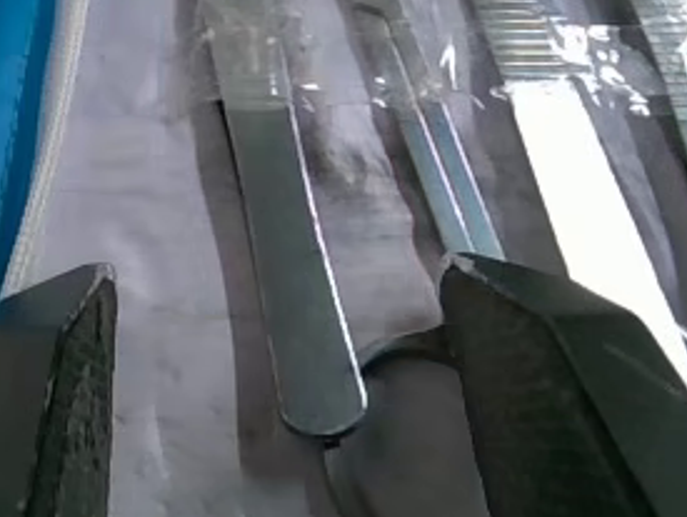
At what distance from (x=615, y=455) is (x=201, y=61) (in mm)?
86

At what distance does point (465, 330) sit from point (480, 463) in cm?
1.3

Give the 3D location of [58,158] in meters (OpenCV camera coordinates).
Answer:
(-0.036, -0.012, 0.119)

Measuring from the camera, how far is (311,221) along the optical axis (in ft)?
0.39

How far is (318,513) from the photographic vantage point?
102 mm

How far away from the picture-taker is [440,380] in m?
0.11

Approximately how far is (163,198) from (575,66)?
6.0cm

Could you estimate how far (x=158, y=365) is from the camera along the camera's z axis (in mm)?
110

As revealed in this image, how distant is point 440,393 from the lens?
0.11 metres

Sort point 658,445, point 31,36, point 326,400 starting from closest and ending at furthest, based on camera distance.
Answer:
1. point 658,445
2. point 326,400
3. point 31,36

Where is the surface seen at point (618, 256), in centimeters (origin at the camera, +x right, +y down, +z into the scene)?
(3.2, 0.0, 12.2)

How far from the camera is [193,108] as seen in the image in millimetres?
130

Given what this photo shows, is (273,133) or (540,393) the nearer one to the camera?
(540,393)

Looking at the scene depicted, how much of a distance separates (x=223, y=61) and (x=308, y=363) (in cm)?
4.9

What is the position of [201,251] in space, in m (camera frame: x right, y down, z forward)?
(-0.017, -0.001, 0.118)

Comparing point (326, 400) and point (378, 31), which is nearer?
point (326, 400)

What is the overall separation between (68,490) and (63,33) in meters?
0.08

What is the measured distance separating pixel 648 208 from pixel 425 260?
0.100 feet

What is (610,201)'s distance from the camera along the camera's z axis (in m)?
0.13

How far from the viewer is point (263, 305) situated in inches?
4.34

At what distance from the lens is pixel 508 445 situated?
0.09 meters

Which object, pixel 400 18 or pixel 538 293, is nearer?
pixel 538 293

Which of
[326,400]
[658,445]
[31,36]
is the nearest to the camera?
[658,445]
